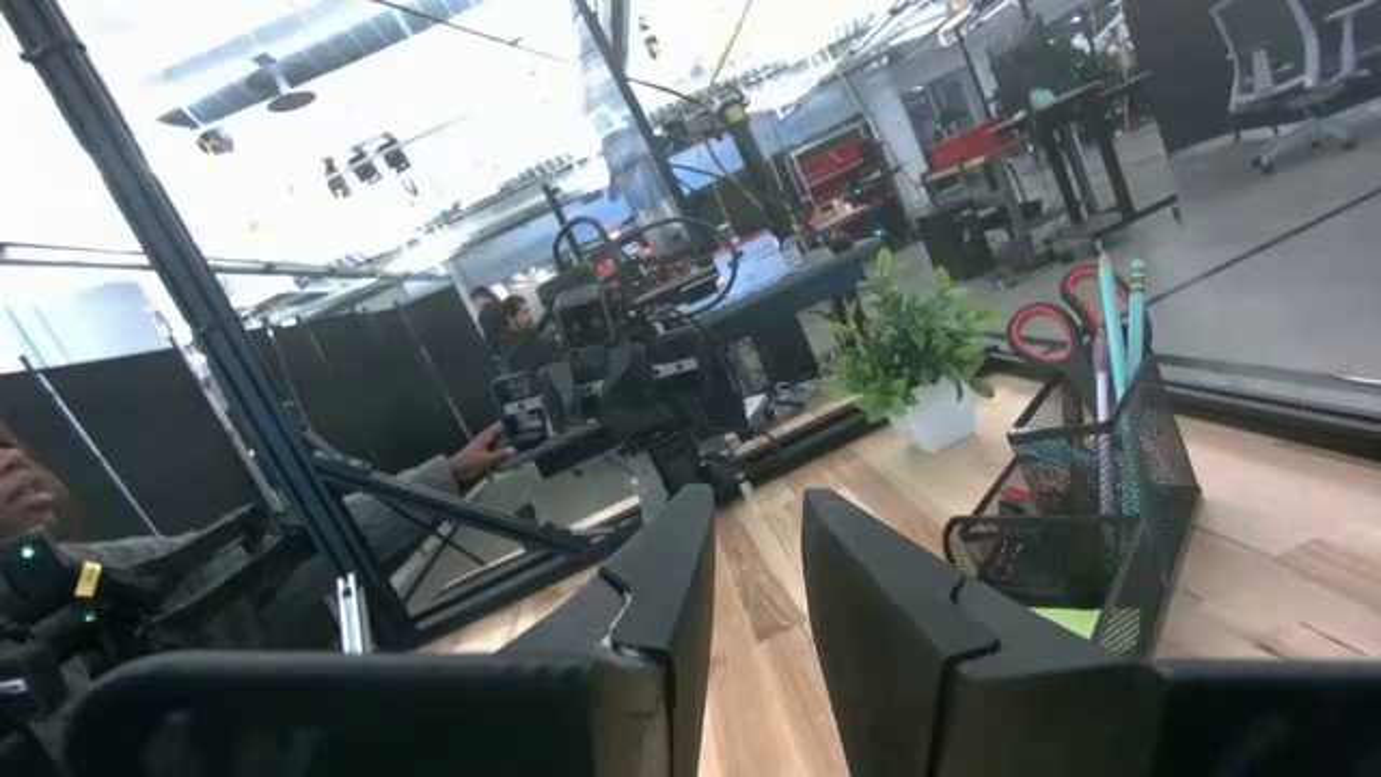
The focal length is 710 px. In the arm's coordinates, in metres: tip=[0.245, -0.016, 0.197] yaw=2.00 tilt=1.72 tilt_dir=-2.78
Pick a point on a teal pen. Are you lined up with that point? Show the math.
Teal pen: pixel (1118, 378)
Spot straight below the gripper: below the picture
Error right in the picture ≈ 0.195 m
Error up in the picture ≈ 0.275 m
Picture right, in the arm's axes = (cos(yaw), sin(yaw)) = (cos(2.00), sin(2.00)) = (-0.416, 0.909)
Picture up, in the arm's axes = (-sin(yaw), cos(yaw)) = (-0.909, -0.416)
Move = error right × picture right + error up × picture up = 0.195 × (-0.416, 0.909) + 0.275 × (-0.909, -0.416) = (-0.331, 0.063) m
Target = tip + move = (0.245, -0.016) + (-0.331, 0.063) = (-0.086, 0.047) m
Length of the move = √((-0.331)² + 0.063²) = 0.337 m
Lined up (within 0.02 m)? 0.337 ≥ 0.02, so no
